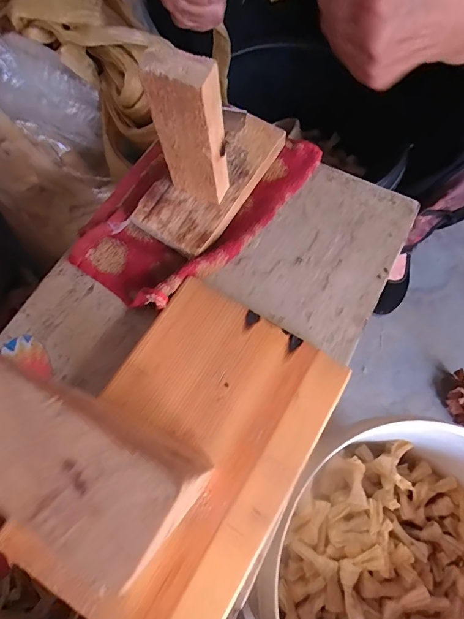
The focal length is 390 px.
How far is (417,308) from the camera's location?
31.07 inches

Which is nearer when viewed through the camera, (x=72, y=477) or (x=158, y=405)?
(x=72, y=477)

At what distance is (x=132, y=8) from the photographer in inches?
19.16

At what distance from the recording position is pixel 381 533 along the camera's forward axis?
413 millimetres

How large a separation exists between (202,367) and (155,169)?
0.672 feet

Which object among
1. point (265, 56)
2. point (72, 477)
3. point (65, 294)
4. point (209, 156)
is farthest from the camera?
point (265, 56)

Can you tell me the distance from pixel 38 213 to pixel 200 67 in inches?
16.46

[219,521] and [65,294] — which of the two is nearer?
[219,521]

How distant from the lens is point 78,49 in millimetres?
465

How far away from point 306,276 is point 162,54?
18.7 centimetres

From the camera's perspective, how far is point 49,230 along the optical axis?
56.8cm

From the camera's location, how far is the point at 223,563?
23.1 cm

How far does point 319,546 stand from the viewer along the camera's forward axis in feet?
1.407

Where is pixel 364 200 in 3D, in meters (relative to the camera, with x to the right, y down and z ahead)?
(0.120, -0.098, 0.353)

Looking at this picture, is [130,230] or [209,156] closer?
[209,156]

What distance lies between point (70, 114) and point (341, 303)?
414mm

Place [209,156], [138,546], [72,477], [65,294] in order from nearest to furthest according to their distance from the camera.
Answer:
[72,477] < [138,546] < [209,156] < [65,294]

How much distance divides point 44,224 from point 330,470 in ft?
1.681

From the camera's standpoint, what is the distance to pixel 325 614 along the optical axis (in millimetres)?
413

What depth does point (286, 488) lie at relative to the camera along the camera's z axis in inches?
9.63

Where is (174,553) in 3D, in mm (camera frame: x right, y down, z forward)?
(-34, 146, 234)

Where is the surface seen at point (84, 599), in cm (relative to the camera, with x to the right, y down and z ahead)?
(-8.5, 16.7, 22.5)

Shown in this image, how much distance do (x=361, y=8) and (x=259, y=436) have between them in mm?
293
